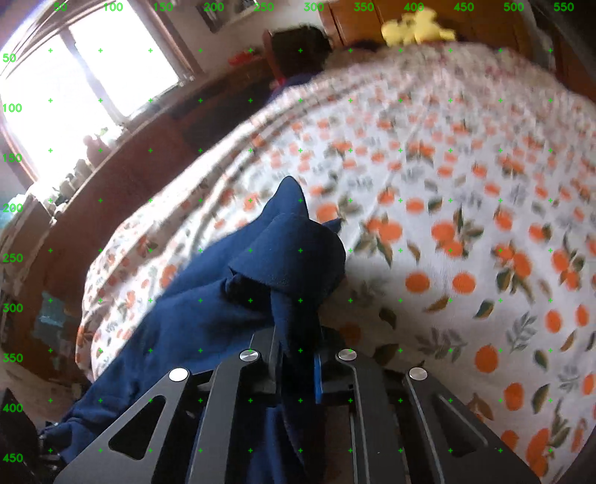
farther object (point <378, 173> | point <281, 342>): Point <378, 173>.
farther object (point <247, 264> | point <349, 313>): Point <349, 313>.
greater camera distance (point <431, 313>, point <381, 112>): Point <381, 112>.
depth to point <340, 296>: 18.7cm.
